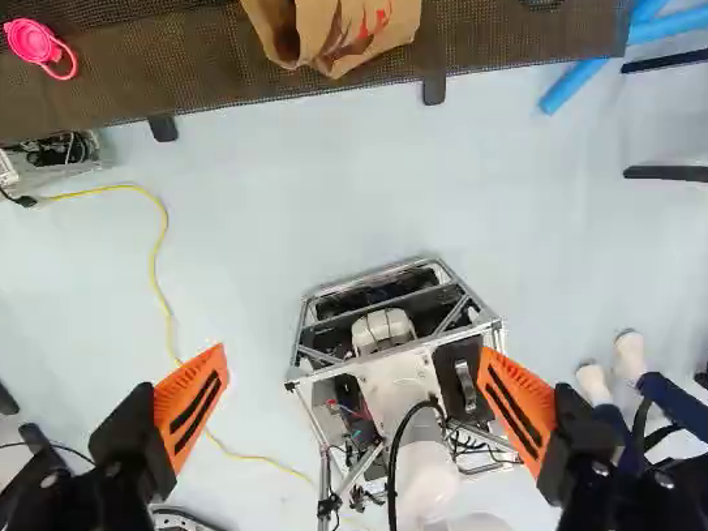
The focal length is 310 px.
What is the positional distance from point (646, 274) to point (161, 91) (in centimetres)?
183.8

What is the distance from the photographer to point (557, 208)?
1238mm

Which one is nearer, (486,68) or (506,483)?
(486,68)

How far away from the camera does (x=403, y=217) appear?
1209 mm

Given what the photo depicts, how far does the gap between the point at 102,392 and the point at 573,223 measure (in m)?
2.16

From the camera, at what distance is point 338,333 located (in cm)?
91.0

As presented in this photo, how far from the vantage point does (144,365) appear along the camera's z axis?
4.375 feet

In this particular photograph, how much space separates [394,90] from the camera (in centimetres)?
106.2

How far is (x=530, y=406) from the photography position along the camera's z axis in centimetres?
12.6

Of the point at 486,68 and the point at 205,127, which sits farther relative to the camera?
the point at 205,127

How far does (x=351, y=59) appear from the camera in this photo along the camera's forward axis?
370mm

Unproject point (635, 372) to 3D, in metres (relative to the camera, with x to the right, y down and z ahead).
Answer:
(1.371, 0.520, 1.460)

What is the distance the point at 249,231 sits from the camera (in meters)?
1.18

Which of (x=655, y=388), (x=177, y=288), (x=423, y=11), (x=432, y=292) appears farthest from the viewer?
(x=655, y=388)

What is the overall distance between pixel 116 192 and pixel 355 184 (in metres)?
0.83

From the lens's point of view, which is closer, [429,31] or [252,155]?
[429,31]

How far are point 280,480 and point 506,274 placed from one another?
159.4 cm

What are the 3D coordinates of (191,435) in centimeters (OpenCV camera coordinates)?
(-7.2, 7.5, 13.2)

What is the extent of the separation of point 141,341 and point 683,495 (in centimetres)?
158.7

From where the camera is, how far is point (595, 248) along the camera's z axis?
4.294ft

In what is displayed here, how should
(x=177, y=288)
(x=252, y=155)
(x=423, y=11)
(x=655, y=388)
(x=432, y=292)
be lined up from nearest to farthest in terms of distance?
(x=423, y=11), (x=432, y=292), (x=252, y=155), (x=177, y=288), (x=655, y=388)

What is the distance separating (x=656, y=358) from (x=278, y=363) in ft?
6.24

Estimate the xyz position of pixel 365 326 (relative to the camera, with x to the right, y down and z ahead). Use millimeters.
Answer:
(31, 166, 832)
